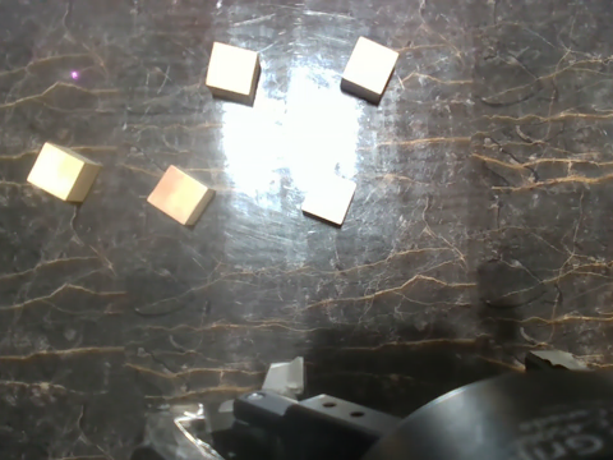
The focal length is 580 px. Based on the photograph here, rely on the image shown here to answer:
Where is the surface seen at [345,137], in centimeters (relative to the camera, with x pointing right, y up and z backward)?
(2.9, 6.8, -42.3)

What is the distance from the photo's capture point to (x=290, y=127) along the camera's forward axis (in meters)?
0.42

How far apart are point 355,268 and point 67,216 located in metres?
0.21

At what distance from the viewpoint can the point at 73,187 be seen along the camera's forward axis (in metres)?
0.40

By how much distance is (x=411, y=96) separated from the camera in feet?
1.38

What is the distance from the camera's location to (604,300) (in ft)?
1.39

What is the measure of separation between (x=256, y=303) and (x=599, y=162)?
27.0 centimetres

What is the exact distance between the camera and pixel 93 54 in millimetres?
424

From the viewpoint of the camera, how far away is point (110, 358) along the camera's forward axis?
428 millimetres

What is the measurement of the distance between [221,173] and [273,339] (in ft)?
0.42

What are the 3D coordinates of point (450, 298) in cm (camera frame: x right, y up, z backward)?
(10.6, -5.0, -42.4)

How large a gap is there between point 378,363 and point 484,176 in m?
0.16

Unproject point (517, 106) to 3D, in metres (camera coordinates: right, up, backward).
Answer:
(0.153, 0.089, -0.420)

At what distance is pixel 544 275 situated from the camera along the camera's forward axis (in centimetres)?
42.3

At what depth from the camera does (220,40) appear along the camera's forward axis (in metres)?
0.42

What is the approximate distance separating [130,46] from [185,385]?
9.86 inches

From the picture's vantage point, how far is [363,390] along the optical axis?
0.43 meters

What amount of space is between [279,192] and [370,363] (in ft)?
0.47
